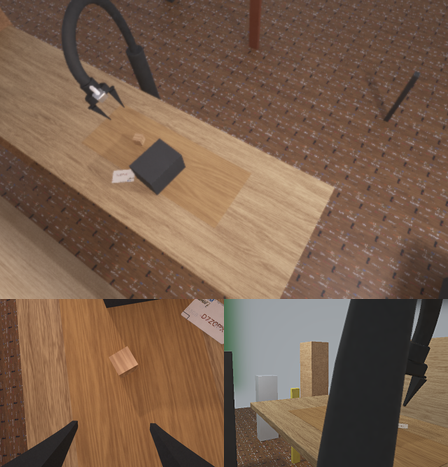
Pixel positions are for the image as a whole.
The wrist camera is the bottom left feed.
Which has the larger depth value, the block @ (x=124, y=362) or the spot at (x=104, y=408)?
the spot at (x=104, y=408)
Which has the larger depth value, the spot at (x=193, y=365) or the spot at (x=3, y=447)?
the spot at (x=3, y=447)
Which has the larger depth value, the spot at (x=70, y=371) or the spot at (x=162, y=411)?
the spot at (x=70, y=371)
